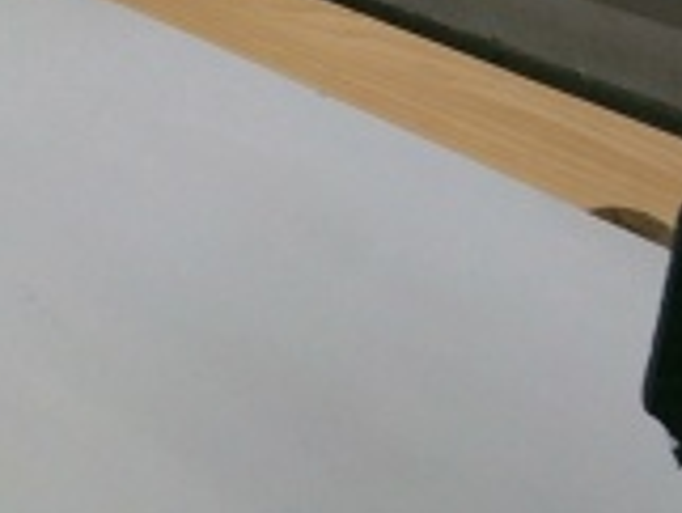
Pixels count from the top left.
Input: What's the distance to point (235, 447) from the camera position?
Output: From where the picture was taken, point (235, 447) is about 31.7 centimeters away.
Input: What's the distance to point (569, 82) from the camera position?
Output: From where the picture was taken, point (569, 82) is about 146.9 centimeters away.
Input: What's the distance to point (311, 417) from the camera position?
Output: From where the picture was taken, point (311, 417) is about 32.9 centimeters away.
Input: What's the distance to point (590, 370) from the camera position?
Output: From where the picture was taken, point (590, 370) is about 36.0 centimeters away.
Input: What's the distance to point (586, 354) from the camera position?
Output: From where the picture was taken, point (586, 354) is about 36.5 centimeters away.
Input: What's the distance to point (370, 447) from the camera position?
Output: From where the picture was taken, point (370, 447) is about 32.6 centimeters away.
